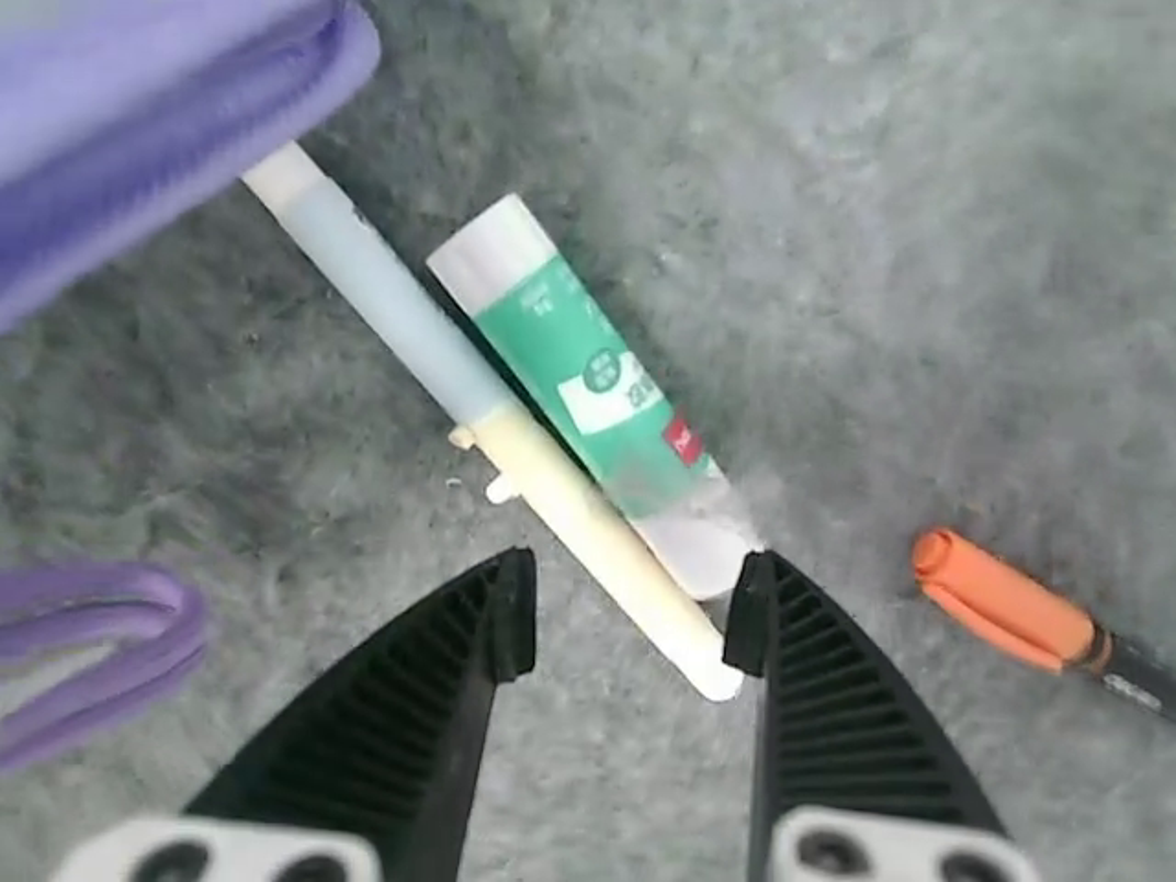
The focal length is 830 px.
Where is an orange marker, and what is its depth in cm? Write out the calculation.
Location: (1002, 598)
Opposite edges: (1026, 663), (1064, 597)
Size in the image = sqrt((1064 - 1026)^2 + (663 - 597)^2) = 76 px
Real size ≈ 1.6 cm
Distance = focal length * real size / size in the image = 830 * 1.6 / 76 = 17.5 cm
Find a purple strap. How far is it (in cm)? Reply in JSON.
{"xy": [140, 664], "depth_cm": 16.9}
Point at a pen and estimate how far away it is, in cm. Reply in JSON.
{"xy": [458, 394], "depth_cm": 15.6}
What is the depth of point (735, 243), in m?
0.162
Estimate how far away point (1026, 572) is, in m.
0.185
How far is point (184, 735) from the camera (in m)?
0.179
